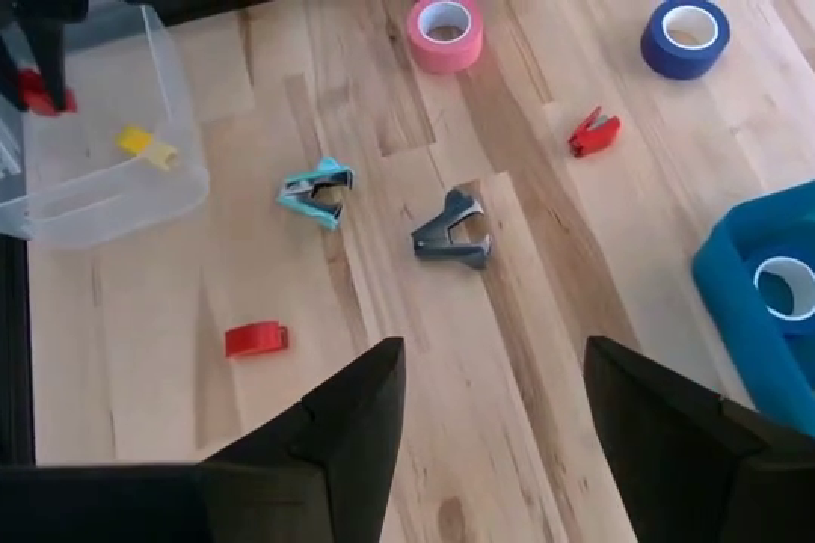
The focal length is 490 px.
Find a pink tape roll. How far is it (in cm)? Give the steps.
Pixel: (441, 55)
Opposite edges: (409, 36), (482, 36)
Size in the image = 482 - 409 = 73 px
Physical size ≈ 5.7 cm
Distance from the camera = focal length × physical size / size in the image = 490 × 5.7 / 73 = 38.3 cm
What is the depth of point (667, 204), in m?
0.364
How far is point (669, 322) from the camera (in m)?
0.338
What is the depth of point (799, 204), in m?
0.321
